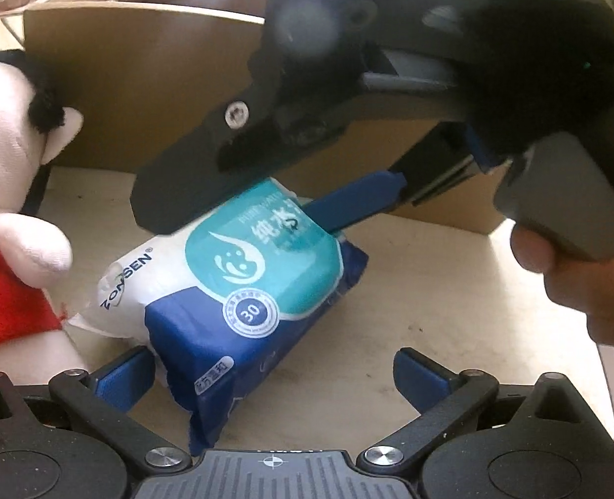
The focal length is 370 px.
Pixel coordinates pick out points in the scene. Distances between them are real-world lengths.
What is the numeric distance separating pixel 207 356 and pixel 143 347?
28 millimetres

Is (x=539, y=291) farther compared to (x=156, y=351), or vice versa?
(x=539, y=291)

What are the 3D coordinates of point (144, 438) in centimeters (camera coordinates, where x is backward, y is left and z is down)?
(-6.5, 3.3, 3.9)

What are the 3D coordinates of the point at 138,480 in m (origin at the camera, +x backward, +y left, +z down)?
(-0.057, 0.032, 0.045)

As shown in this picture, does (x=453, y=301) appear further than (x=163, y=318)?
Yes

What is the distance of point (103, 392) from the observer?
0.091 metres

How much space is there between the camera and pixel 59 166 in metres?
0.191

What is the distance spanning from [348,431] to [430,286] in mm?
107

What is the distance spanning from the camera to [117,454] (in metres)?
0.056

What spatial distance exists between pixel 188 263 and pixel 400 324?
0.124 metres

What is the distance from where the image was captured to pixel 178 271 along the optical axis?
0.123 meters

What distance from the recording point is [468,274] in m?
0.240

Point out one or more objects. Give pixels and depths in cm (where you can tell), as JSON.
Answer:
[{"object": "wet wipes pack", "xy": [244, 278]}, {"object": "bench", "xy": [422, 303], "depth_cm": 21.3}]

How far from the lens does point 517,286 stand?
0.253 metres

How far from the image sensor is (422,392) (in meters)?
0.115

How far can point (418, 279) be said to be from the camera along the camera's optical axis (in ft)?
0.732

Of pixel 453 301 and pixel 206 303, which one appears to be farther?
pixel 453 301

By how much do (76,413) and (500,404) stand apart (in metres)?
0.108
